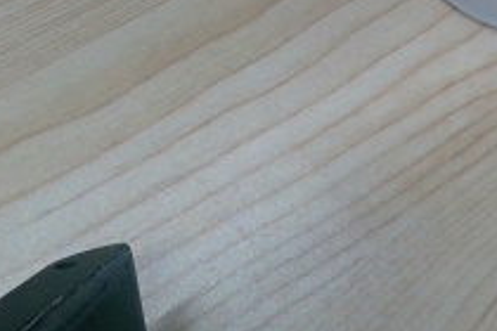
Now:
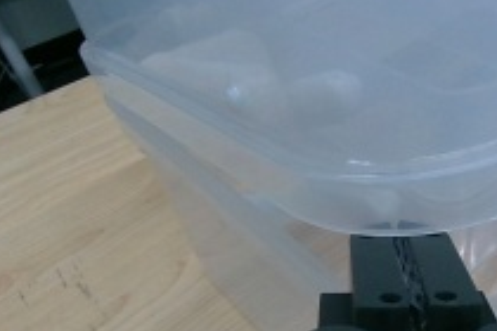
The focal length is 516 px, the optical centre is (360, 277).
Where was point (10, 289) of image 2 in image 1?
out of view
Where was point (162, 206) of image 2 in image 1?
out of view
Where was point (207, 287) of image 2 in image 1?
out of view
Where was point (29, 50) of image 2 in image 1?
out of view
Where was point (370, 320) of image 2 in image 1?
on the gripper
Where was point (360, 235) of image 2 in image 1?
out of view
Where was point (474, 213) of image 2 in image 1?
out of view
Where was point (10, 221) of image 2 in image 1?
out of view
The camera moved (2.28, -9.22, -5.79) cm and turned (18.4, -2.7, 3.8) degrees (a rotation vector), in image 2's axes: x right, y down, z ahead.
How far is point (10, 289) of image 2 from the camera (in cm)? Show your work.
Match in image 1: out of view, so can't triangulate
Depth ≈ 27.1 cm
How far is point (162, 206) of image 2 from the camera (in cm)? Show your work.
Match in image 1: out of view, so can't triangulate
Depth ≈ 30.7 cm
